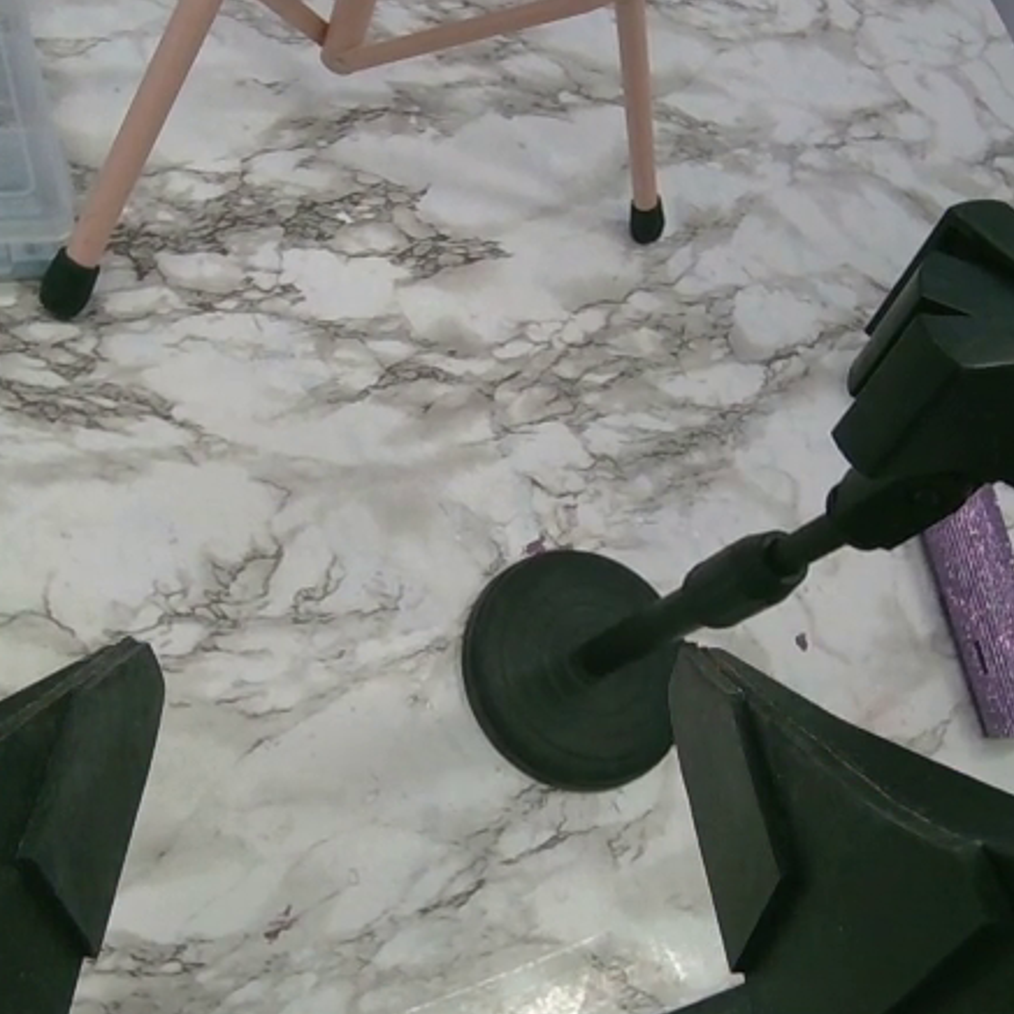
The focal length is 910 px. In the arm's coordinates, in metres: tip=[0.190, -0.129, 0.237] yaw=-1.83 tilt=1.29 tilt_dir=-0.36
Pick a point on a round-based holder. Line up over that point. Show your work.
Round-based holder: pixel (574, 729)
Going straight down, the gripper lands at: (243, 823)
Gap right in the picture ≈ 0.135 m
Gap up in the picture ≈ 0.043 m
Picture right, in the arm's axes = (cos(yaw), sin(yaw)) = (cos(-1.83), sin(-1.83)) = (-0.256, -0.967)
Picture up, in the arm's axes = (-sin(yaw), cos(yaw)) = (0.967, -0.256)
Move = gap right × picture right + gap up × picture up = 0.135 × (-0.256, -0.967) + 0.043 × (0.967, -0.256) = (0.007, -0.142) m
Goal = tip + move = (0.190, -0.129) + (0.007, -0.142) = (0.197, -0.271) m
Length of the move = √(0.007² + (-0.142)²) = 0.142 m
Lined up before moving (within 0.02 m)? 0.142 ≥ 0.02, so no
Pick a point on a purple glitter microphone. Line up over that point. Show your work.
Purple glitter microphone: pixel (971, 555)
Going straight down, the gripper lands at: (243, 823)
Gap right in the picture ≈ 0.373 m
Gap up in the picture ≈ 0.151 m
Picture right, in the arm's axes = (cos(yaw), sin(yaw)) = (cos(-1.83), sin(-1.83)) = (-0.256, -0.967)
Picture up, in the arm's axes = (-sin(yaw), cos(yaw)) = (0.967, -0.256)
Move = gap right × picture right + gap up × picture up = 0.373 × (-0.256, -0.967) + 0.151 × (0.967, -0.256) = (0.051, -0.399) m
Goal = tip + move = (0.190, -0.129) + (0.051, -0.399) = (0.241, -0.528) m
Length of the move = √(0.051² + (-0.399)²) = 0.402 m
Lined up before moving (within 0.02 m)? 0.402 ≥ 0.02, so no
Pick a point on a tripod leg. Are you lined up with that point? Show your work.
Tripod leg: pixel (68, 281)
Going straight down, the gripper lands at: (243, 823)
Gap right in the picture ≈ -0.094 m
Gap up in the picture ≈ 0.212 m
Picture right, in the arm's axes = (cos(yaw), sin(yaw)) = (cos(-1.83), sin(-1.83)) = (-0.256, -0.967)
Picture up, in the arm's axes = (-sin(yaw), cos(yaw)) = (0.967, -0.256)
Move = gap right × picture right + gap up × picture up = -0.094 × (-0.256, -0.967) + 0.212 × (0.967, -0.256) = (0.229, 0.037) m
Goal = tip + move = (0.190, -0.129) + (0.229, 0.037) = (0.419, -0.092) m
Length of the move = √(0.229² + 0.037²) = 0.232 m
Lined up (within 0.02 m)? 0.232 ≥ 0.02, so no
